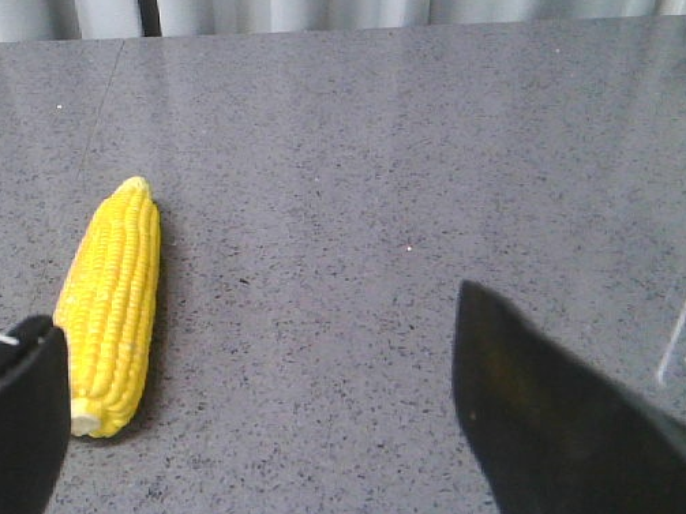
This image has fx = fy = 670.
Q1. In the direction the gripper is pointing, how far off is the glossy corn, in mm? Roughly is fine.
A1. 186

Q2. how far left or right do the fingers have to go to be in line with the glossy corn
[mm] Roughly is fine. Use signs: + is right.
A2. -75

